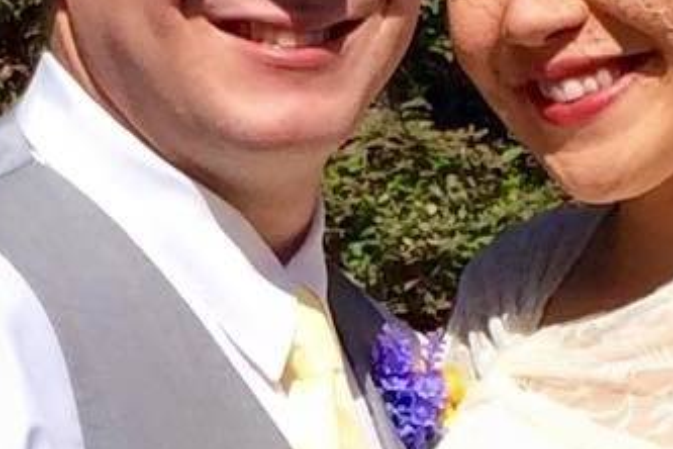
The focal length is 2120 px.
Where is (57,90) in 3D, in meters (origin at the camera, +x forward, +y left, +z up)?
(2.47, 0.32, 0.16)

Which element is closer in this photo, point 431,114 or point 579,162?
point 579,162

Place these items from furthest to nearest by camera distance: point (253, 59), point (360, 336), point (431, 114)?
point (431, 114) → point (360, 336) → point (253, 59)

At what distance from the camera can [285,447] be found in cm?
235

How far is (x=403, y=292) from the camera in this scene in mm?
4884

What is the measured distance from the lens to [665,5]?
259cm

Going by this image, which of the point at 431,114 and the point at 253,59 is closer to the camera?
the point at 253,59

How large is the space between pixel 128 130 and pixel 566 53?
1.87ft

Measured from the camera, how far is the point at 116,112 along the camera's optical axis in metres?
2.48

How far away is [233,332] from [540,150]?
0.55 m

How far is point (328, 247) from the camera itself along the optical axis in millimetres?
4862

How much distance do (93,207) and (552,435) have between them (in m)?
0.68

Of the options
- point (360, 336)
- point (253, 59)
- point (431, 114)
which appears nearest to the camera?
point (253, 59)

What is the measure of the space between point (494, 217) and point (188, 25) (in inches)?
98.5

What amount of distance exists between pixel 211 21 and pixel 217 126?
0.39ft

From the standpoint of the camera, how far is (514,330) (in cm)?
296

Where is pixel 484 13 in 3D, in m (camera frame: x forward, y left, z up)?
(2.73, -0.19, 0.27)

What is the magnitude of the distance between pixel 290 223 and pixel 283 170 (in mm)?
142

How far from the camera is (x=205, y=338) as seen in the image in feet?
7.74

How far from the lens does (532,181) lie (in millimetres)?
5083

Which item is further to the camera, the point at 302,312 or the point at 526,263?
the point at 526,263

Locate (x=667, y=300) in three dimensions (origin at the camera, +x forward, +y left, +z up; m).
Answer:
(2.71, -0.43, -0.10)

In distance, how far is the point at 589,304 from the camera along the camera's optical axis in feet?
9.55
